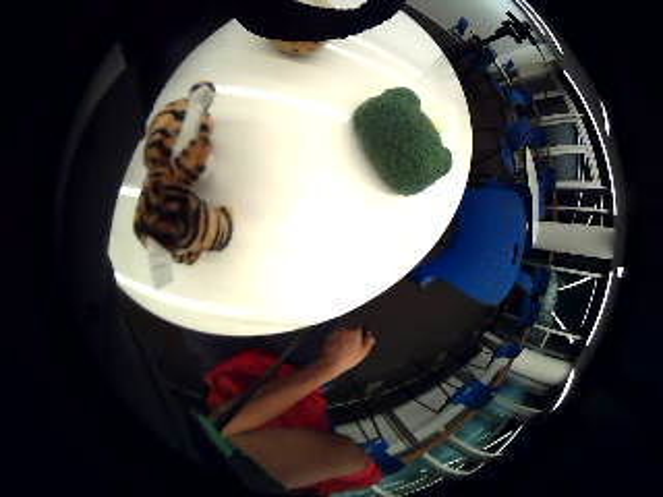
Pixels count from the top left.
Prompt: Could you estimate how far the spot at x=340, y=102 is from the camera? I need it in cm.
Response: 17.6cm

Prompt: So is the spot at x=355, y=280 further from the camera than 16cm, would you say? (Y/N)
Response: Y

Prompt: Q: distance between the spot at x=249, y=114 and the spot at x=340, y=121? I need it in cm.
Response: 11.9cm

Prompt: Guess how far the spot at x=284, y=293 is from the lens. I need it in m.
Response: 0.186m

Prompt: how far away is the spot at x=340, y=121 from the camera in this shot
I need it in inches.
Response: 7.1in

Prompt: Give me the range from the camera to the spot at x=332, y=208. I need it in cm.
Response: 19.4cm

